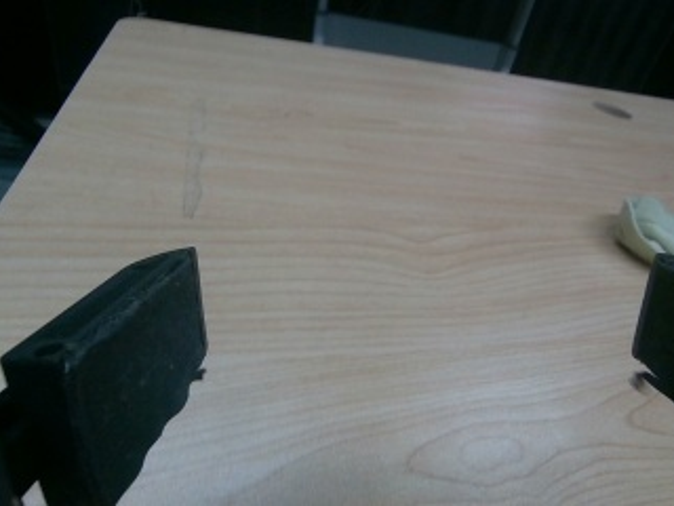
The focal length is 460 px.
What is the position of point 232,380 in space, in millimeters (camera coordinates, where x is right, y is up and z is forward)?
(-37, -46, 169)

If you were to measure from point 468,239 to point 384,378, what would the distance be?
4.60 inches

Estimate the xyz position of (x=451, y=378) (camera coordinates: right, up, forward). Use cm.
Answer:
(4.7, -5.1, 18.2)

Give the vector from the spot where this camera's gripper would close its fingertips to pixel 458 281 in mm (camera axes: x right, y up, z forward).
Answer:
(43, -7, 118)

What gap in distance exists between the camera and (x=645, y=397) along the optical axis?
0.186m

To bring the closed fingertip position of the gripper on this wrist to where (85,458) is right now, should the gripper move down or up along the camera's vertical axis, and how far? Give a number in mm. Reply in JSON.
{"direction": "down", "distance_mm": 18}

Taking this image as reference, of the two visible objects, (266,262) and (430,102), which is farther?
(430,102)

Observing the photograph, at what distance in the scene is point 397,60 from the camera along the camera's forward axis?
551mm

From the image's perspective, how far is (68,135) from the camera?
0.942 feet

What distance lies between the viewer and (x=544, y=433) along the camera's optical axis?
0.547 ft

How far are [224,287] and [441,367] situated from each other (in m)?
0.100

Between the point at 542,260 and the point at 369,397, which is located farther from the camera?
the point at 542,260

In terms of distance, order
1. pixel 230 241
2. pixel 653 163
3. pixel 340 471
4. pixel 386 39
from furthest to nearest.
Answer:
pixel 386 39
pixel 653 163
pixel 230 241
pixel 340 471

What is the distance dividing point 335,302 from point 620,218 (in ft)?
0.667

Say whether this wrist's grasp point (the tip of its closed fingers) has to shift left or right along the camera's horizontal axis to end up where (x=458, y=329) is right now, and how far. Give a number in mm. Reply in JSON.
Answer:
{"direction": "right", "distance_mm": 35}

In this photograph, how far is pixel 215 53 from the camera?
0.452 m

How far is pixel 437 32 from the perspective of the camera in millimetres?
1702

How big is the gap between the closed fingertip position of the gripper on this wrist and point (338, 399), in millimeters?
75

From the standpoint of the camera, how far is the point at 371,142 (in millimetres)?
348

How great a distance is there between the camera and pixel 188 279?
84 mm

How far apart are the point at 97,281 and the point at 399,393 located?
132 mm

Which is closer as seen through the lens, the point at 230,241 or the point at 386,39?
the point at 230,241

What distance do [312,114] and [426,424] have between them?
27.5 centimetres

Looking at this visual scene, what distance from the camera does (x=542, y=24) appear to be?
1728 millimetres

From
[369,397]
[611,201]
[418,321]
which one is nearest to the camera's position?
[369,397]

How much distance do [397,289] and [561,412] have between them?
0.088 metres

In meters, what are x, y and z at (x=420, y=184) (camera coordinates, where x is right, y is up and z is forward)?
(0.057, 0.046, 0.307)
